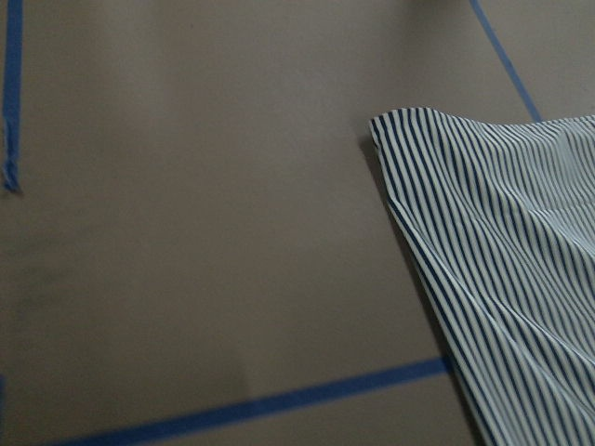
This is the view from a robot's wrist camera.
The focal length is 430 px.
Judge whether point 467,24 lies more than 100 cm away from the camera.
[A] Yes [B] No
Answer: [B]
Tell me the distance between the camera and point 525,190.
[A] 67.5 cm [B] 32.8 cm
Answer: [B]
For this photo, is point 388,218 or point 478,394 closer to the camera?
[A] point 478,394 [B] point 388,218
Answer: [A]
what's the real distance point 478,394 to point 300,138
[A] 13.4 cm [B] 20.1 cm
Answer: [B]
Let me know the depth of point 280,166.
[A] 14.0 cm [B] 29.9 cm
Answer: [B]
